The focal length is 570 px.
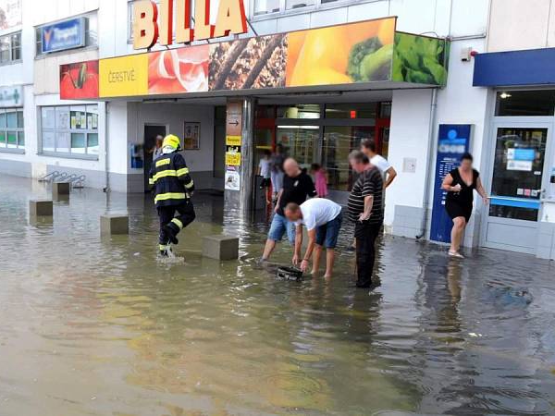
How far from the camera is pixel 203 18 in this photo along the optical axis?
40.1ft

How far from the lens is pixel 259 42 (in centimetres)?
1083

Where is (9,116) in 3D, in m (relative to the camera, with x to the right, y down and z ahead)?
(-10.88, -3.75, 23.56)

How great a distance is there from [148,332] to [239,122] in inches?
356

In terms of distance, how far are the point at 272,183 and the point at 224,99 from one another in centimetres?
318

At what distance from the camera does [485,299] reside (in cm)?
647

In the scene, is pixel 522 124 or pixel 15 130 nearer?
pixel 522 124

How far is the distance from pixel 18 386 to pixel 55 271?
346cm

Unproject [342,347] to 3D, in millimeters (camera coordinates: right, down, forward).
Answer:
(562, 1198, 4842)

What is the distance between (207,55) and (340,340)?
8578 millimetres

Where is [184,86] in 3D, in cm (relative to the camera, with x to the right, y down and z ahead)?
(-206, -271, 1269)

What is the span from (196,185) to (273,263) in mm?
11053

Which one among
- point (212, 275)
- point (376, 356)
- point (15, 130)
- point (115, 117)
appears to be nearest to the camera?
point (376, 356)

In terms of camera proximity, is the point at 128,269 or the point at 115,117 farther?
the point at 115,117

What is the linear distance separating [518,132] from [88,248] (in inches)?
279

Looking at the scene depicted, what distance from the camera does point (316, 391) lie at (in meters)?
4.00

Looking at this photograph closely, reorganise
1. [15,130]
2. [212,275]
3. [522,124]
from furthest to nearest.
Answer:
[15,130] > [522,124] > [212,275]

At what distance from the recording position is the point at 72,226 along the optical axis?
10749 millimetres

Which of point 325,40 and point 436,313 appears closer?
point 436,313

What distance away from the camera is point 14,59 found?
22.4 metres

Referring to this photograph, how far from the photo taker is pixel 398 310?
19.6 ft

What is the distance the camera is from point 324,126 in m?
14.6

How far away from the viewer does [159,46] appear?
14716 millimetres
